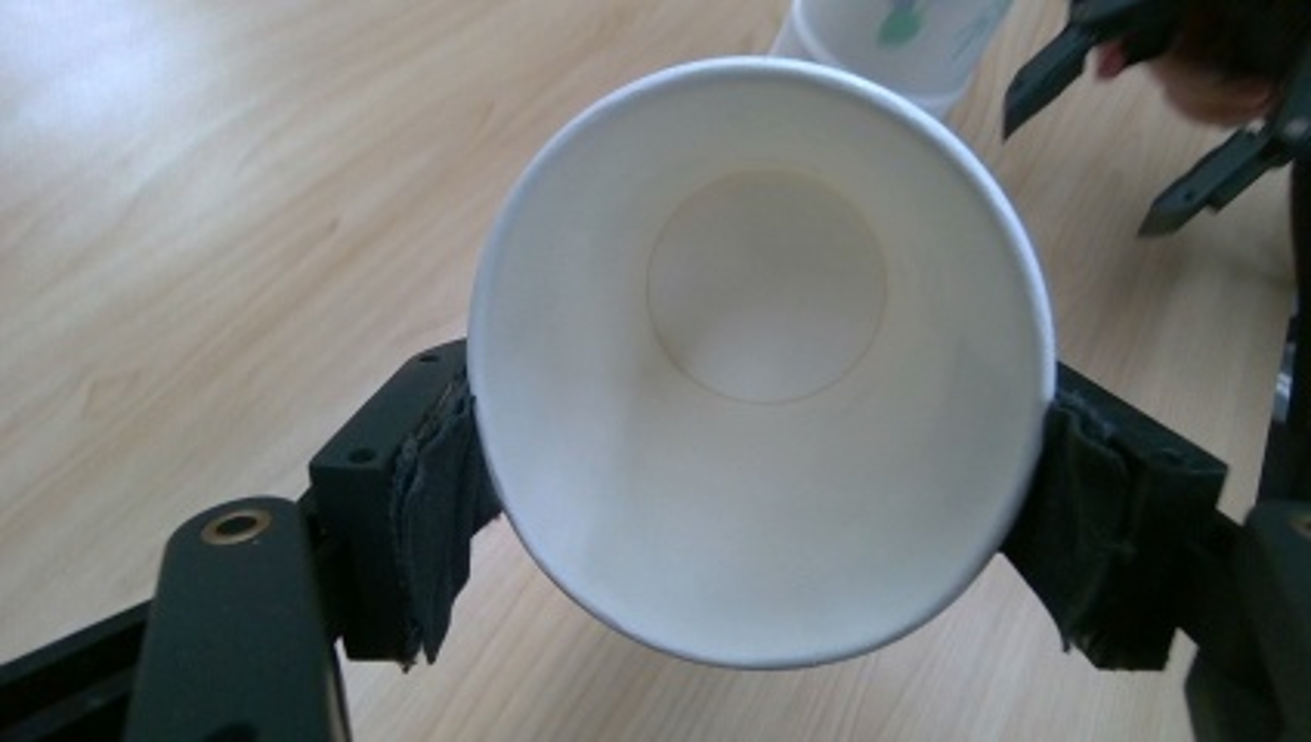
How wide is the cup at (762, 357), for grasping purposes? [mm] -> 73mm
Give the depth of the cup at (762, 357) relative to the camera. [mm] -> 125mm
